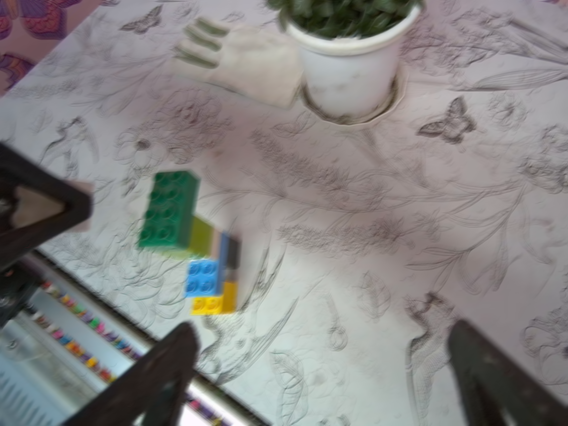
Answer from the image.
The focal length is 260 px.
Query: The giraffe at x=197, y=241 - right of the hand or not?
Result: No
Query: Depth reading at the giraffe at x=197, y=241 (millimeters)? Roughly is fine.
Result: 244 millimetres
